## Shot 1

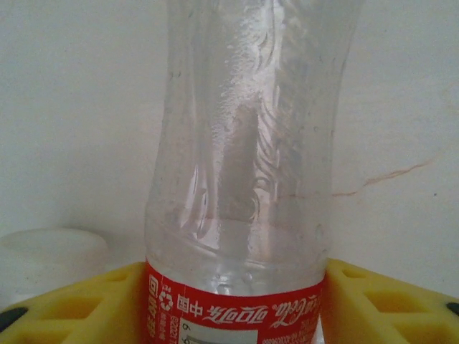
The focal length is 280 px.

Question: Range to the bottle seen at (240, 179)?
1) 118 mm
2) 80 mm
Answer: 1

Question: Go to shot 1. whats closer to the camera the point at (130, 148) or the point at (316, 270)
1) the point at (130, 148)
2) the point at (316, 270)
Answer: 2

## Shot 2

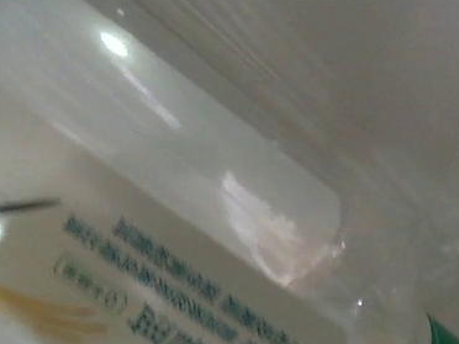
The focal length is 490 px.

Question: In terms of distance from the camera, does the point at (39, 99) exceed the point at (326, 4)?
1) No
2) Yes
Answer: 2

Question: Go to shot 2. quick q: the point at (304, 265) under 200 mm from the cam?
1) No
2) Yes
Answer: 2

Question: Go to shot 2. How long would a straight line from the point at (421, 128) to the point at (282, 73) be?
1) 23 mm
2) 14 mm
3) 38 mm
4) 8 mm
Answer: 3

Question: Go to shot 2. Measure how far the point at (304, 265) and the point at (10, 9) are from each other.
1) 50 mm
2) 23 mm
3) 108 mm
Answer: 3

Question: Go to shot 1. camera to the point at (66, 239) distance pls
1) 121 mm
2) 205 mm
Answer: 1

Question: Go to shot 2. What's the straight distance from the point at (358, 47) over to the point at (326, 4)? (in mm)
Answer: 13 mm

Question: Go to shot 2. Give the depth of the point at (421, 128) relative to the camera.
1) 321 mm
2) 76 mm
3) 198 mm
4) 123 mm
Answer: 4

